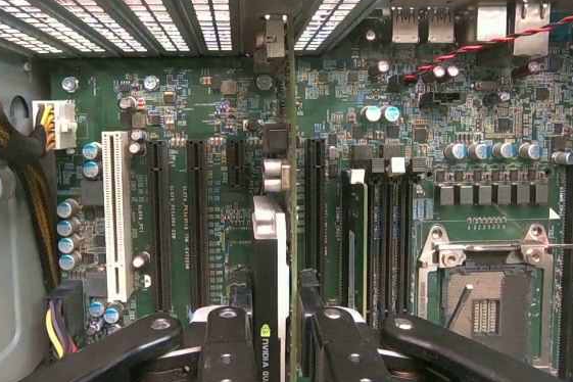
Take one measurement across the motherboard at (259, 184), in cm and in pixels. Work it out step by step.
Actual size: about 27.6 cm
Edges: (55, 172), (564, 202)
Apparent size = sqrt((564 - 55)^2 + (202 - 172)^2) = 510 px
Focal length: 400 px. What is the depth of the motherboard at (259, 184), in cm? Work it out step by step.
Depth = focal length * actual size / apparent size = 400 * 27.6 / 510 = 21.6 cm
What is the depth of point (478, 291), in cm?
21.9
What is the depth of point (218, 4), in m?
0.127
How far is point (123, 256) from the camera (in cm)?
20.3
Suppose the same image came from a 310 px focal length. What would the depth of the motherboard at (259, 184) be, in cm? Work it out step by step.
Depth = focal length * actual size / apparent size = 310 * 27.6 / 510 = 16.8 cm
